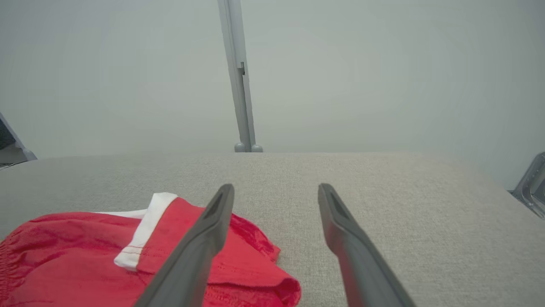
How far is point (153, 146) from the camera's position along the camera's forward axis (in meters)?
0.820

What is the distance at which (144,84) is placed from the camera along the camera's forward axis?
0.688 m

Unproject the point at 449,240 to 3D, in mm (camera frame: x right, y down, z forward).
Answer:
(198, 78, 229)

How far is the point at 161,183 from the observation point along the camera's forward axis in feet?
1.124

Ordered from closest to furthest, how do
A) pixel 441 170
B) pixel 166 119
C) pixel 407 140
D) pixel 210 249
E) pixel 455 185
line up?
pixel 210 249, pixel 455 185, pixel 441 170, pixel 407 140, pixel 166 119

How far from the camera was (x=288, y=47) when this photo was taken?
1.888 feet

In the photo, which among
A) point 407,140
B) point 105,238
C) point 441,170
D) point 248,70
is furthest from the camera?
point 407,140

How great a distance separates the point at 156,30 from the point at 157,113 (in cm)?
26.1

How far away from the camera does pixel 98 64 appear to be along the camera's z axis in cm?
66.5

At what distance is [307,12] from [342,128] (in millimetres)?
340

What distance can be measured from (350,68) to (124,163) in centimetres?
60.8

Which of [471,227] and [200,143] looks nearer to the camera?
[471,227]

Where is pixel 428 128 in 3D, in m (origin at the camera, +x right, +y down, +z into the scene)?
(0.492, -0.133, 0.653)

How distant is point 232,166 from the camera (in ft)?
1.261

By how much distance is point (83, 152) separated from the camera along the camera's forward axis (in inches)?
34.33

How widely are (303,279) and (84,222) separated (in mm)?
222

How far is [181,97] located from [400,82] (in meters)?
0.680

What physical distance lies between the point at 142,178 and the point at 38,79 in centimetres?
78.2

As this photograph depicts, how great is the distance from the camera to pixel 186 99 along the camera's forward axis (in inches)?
27.65

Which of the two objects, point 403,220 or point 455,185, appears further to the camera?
point 455,185

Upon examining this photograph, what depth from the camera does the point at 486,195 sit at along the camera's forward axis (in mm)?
297

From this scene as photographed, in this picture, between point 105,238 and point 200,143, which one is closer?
point 105,238

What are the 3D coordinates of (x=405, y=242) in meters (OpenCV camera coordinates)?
(0.145, 0.079, 0.227)
